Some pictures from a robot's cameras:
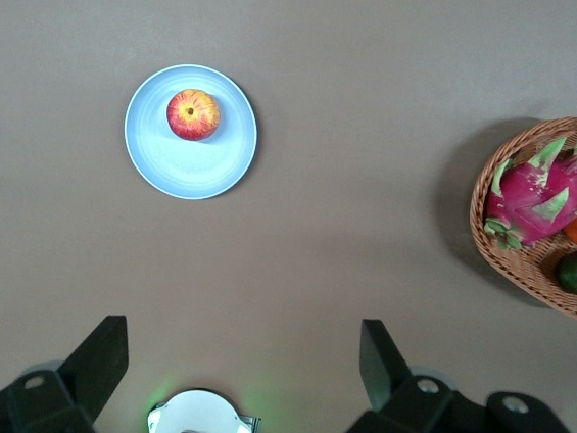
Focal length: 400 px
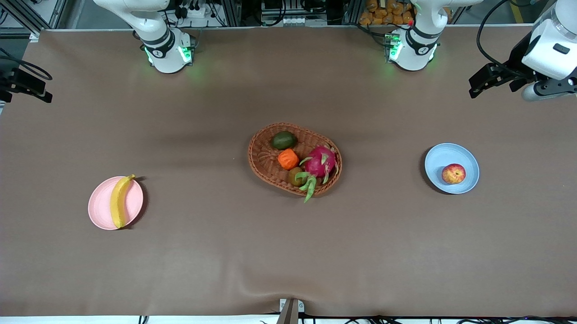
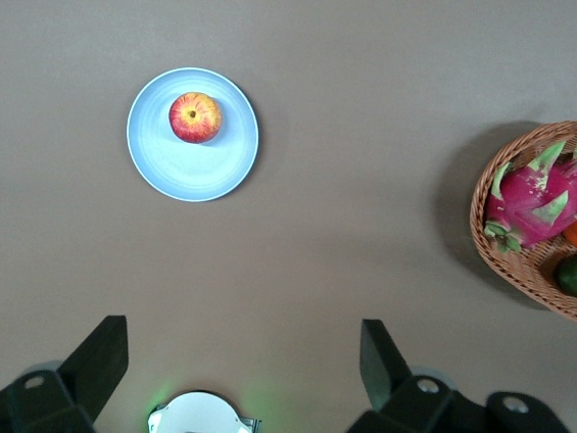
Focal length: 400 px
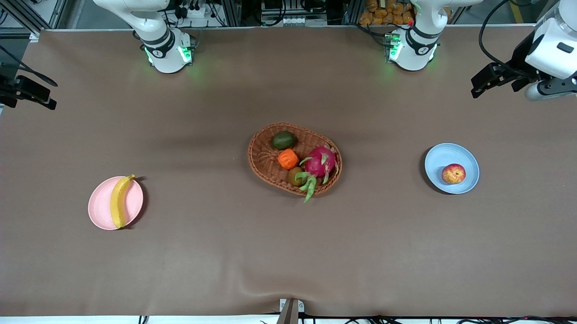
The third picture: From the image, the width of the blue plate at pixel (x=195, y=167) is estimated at 0.198 m.
